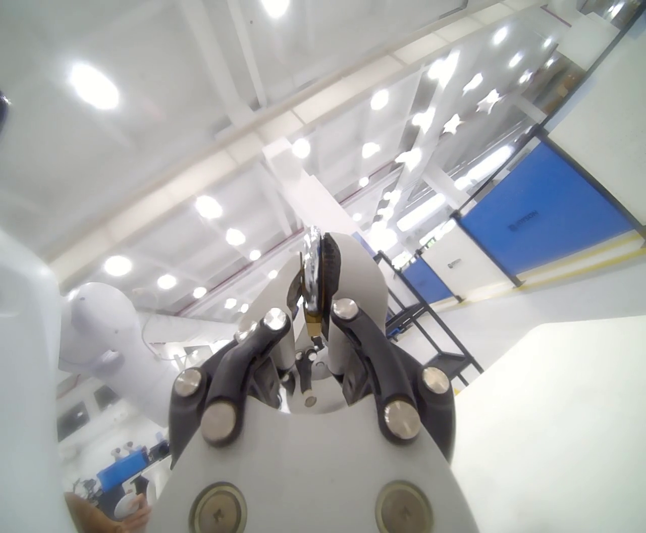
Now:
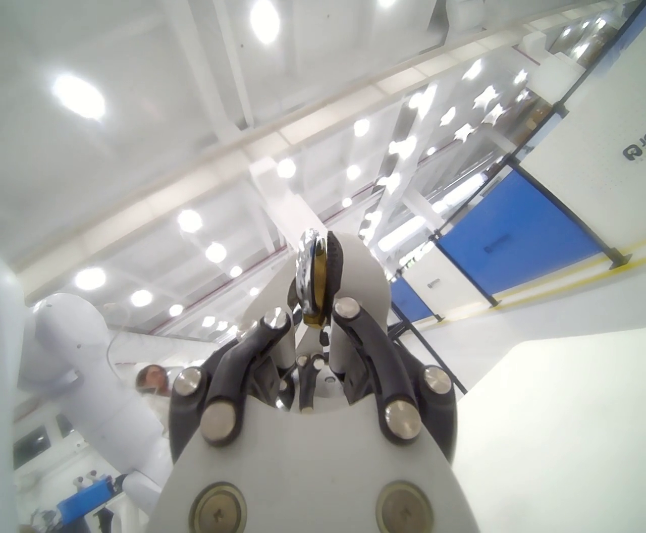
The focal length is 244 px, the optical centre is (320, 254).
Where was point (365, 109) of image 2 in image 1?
[382, 81]
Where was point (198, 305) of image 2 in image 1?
[220, 288]
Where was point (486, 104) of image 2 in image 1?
[513, 70]
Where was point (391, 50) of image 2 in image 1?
[408, 15]
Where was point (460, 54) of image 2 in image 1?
[484, 17]
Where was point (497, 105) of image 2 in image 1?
[526, 71]
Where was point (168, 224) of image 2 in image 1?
[187, 211]
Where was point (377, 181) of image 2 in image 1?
[396, 158]
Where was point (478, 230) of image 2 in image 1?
[502, 207]
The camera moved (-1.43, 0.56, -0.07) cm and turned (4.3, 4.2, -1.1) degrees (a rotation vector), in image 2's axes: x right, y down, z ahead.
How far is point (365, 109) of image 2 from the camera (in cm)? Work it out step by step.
In image 1: (382, 81)
Lens distortion: small
Corrected for the turn = (382, 81) rotated by (-4.3, -4.2, 1.1) degrees = (364, 111)
Shift in y = 111 - 109 = 2 px, too small to triangulate
Depth ~ 427.5 cm
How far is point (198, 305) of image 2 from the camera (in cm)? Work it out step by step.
In image 1: (220, 288)
Lens distortion: small
Corrected for the turn = (220, 288) rotated by (-4.3, -4.2, 1.1) degrees = (196, 306)
Shift in x = 196 - 198 = -2 px, too small to triangulate
Depth ~ 603.3 cm
